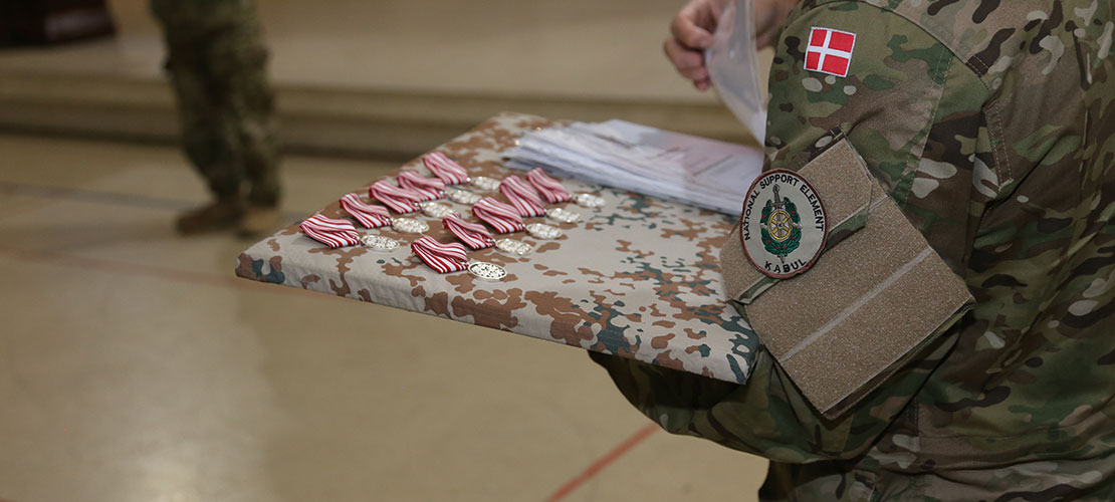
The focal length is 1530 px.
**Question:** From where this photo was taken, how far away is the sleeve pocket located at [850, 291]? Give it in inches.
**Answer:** about 51.6 inches

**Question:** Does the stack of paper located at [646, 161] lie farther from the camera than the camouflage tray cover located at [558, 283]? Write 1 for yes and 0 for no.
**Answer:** 1

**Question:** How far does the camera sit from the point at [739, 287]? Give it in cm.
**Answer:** about 136.4 centimetres

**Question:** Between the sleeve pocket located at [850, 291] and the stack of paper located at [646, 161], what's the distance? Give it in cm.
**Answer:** about 42.6 centimetres

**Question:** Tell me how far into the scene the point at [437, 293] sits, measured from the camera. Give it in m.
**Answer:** about 1.368 metres

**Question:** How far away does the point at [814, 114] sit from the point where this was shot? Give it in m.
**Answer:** about 1.318 metres

